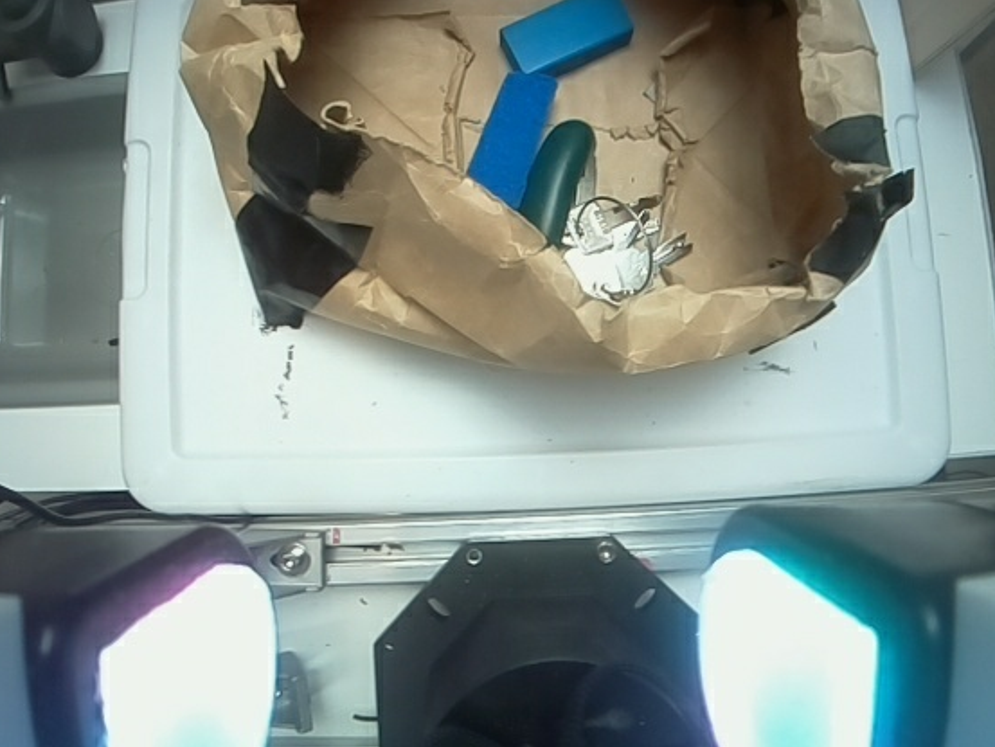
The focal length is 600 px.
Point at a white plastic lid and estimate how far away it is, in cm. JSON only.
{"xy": [517, 425], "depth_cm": 28.3}
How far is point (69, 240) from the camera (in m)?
0.31
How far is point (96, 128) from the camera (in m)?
0.31
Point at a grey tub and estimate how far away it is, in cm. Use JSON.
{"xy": [13, 274], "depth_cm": 31.2}
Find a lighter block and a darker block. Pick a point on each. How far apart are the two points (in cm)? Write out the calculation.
Lighter block: at (569, 29), depth: about 29.1 cm
Darker block: at (513, 135), depth: about 28.1 cm
Gap across the image: about 6.5 cm
Depth gap = 29.1 - 28.1 = 1.0 cm
Total distance = sqrt(gap across the image^2 + depth gap^2) = sqrt(6.5^2 + 1.0^2) = 6.6 cm
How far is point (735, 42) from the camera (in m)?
0.29
